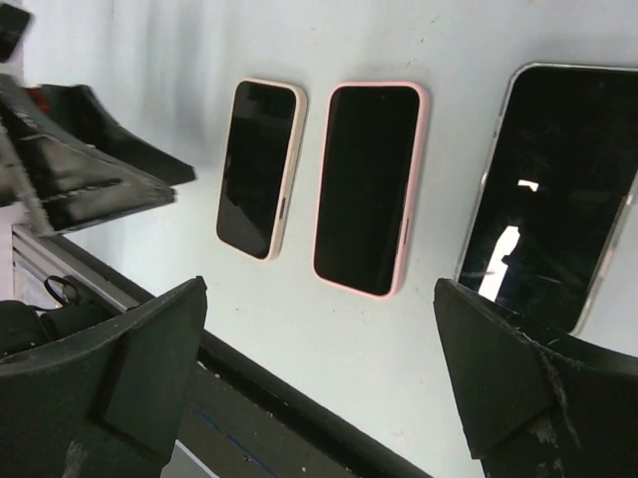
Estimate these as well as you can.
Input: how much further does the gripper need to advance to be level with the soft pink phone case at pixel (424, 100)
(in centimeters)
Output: about 14.3 centimeters
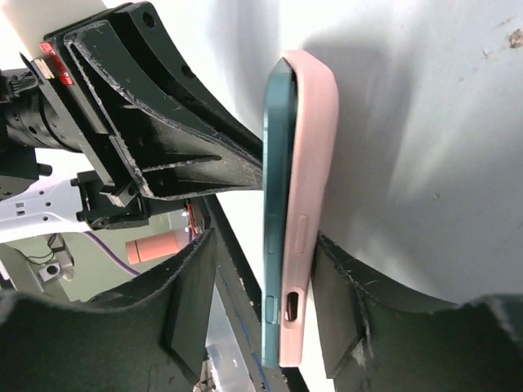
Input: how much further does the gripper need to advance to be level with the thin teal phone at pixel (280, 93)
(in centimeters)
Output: about 0.7 centimeters
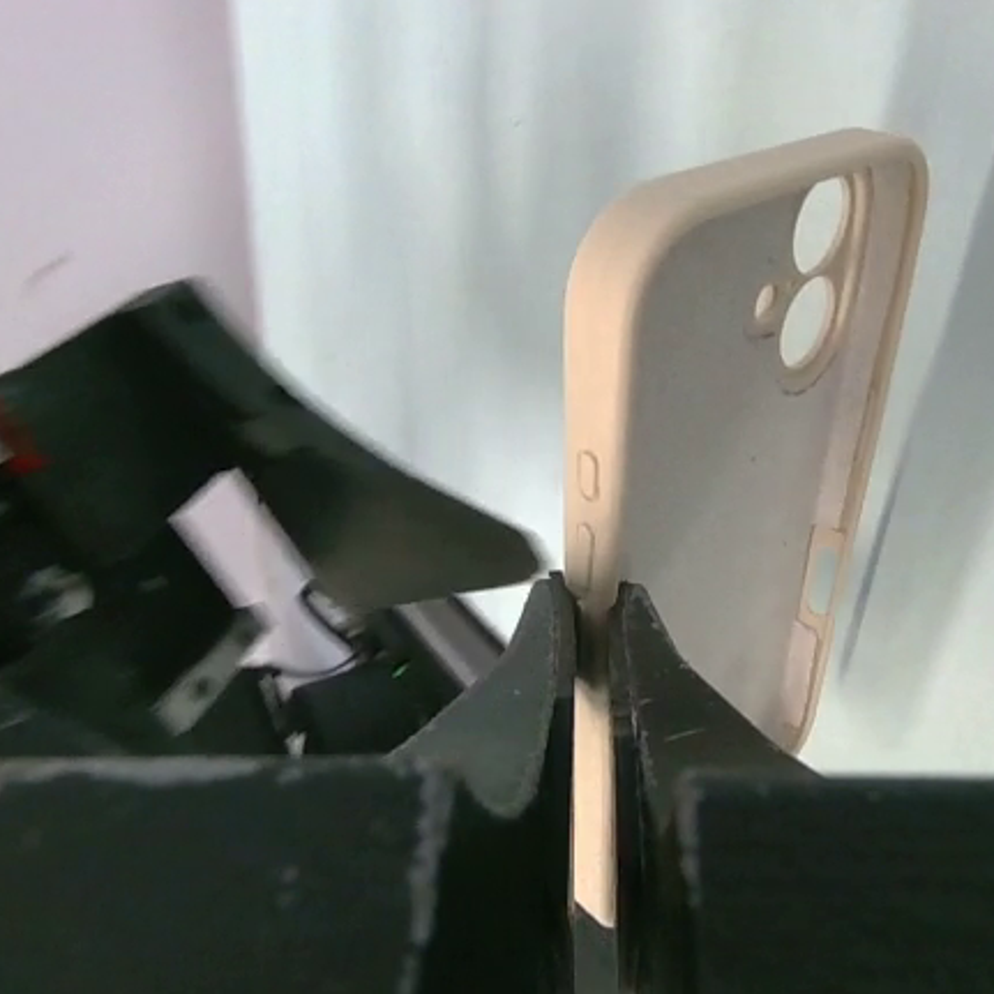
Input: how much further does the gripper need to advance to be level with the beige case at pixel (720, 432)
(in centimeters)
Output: about 2.2 centimeters
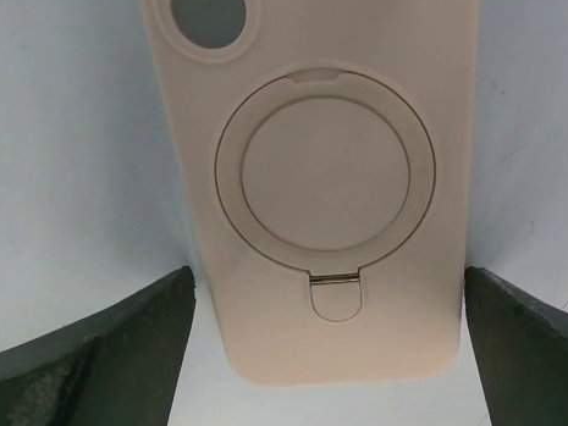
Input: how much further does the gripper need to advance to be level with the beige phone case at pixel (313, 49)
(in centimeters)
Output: about 2.1 centimeters
